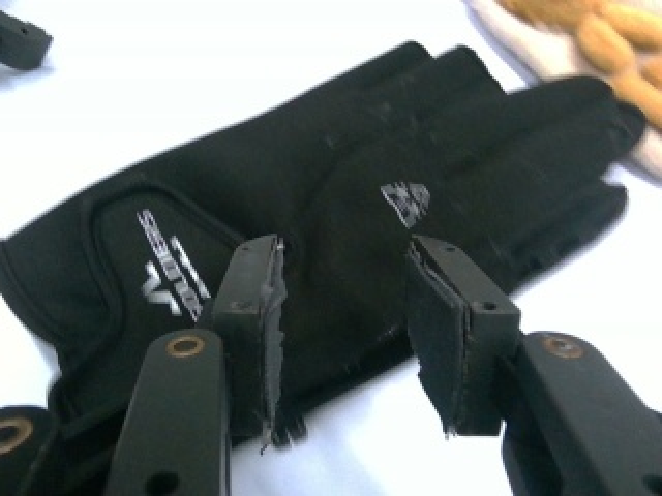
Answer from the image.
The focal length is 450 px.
Is the black glove located at (334,218) less than 84 millimetres out from the lens? True or false? false
What's the camera's distance to the point at (518,346)? [millimeters] 72 millimetres
What's the camera's distance to the point at (104,232)? [millimeters] 162 millimetres
Could you estimate how far the point at (85,176) is from the camera? [millimeters] 187 millimetres
From the camera, how far is the point at (110,178)? [millimeters] 171 millimetres
